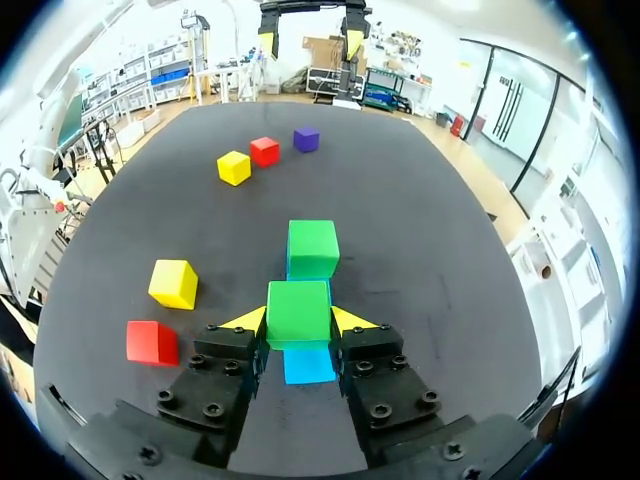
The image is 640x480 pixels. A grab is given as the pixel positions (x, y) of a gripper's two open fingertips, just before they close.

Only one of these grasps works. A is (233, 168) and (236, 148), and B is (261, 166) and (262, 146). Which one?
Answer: B

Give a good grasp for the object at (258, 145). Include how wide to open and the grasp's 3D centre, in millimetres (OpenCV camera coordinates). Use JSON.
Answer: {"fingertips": [[248, 160], [281, 153]], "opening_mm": 50, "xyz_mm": [-58, -109, 283]}

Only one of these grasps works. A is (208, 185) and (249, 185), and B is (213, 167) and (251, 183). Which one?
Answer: B

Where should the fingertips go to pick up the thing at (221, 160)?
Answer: [[216, 171], [253, 172]]

